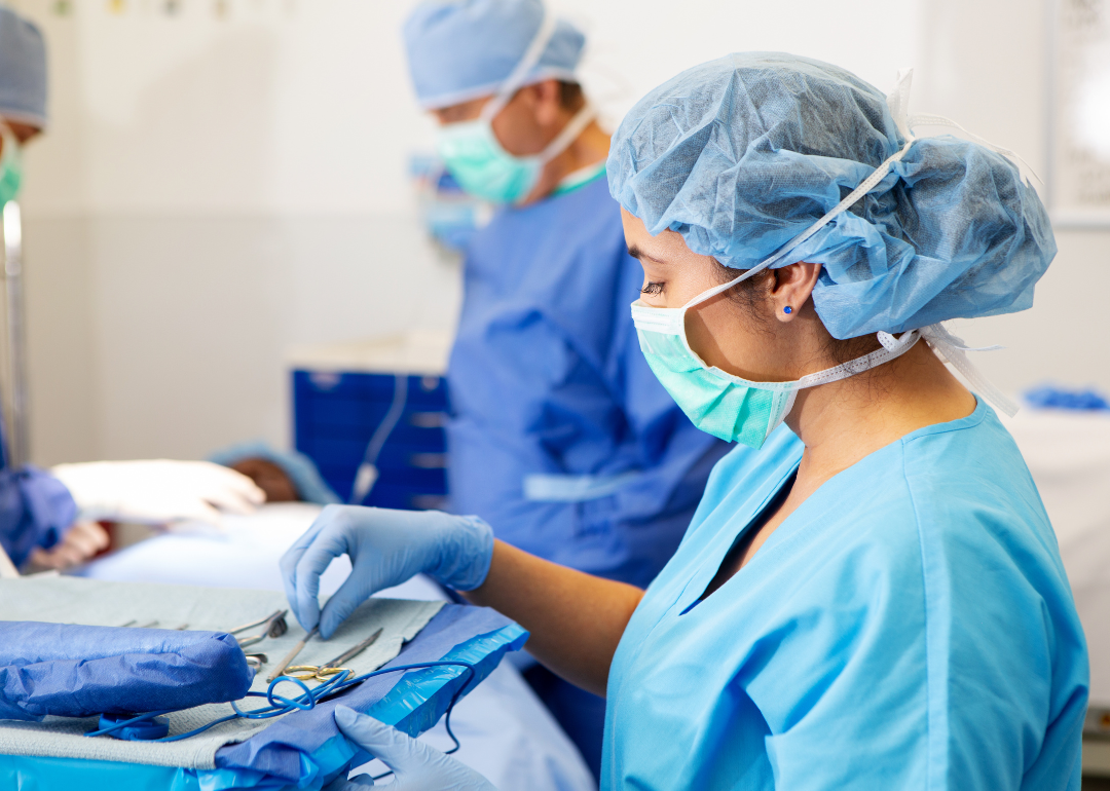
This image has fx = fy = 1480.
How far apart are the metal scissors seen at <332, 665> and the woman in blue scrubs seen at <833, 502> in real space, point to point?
15.3 in
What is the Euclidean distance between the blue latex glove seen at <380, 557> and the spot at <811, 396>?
14.9 in
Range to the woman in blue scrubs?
42.5 in
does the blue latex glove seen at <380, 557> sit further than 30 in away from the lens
Yes
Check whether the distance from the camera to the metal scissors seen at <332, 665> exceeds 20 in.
Yes
